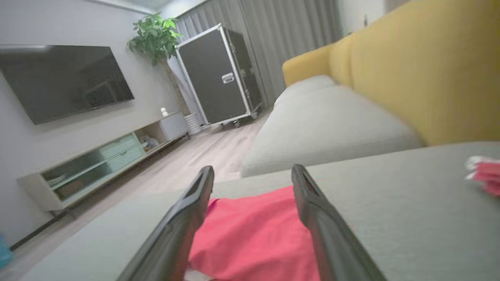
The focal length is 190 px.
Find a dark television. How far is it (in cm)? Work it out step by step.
Pixel: (65, 79)
Opposite edges: (56, 45), (75, 113)
Size in the image = sqrt((75 - 56)**2 + (113 - 45)**2) = 71 px
Actual size ~ 73.0 cm
Distance = focal length * actual size / size in the image = 190 * 73.0 / 71 = 195.4 cm
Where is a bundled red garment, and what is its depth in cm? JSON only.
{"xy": [252, 243], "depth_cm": 22.0}
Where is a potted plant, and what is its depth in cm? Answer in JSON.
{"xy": [153, 42], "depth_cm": 287.7}
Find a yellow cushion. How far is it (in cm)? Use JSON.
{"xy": [426, 52], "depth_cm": 45.6}
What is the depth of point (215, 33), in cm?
236.2
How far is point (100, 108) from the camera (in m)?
2.259
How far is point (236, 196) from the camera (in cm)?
39.8
